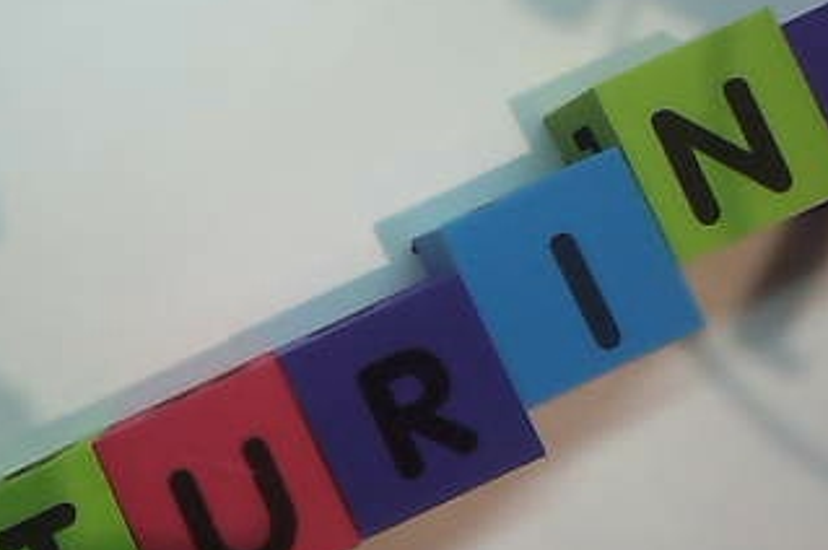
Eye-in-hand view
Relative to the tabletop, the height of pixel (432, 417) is two inches.
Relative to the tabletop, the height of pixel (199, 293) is zero inches.
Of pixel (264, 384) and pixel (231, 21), pixel (231, 21) is lower.
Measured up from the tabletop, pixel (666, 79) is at two inches.
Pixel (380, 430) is two inches above the tabletop.
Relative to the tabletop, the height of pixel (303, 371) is two inches.
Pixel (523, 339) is two inches above the tabletop.
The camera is fourteen inches above the tabletop.
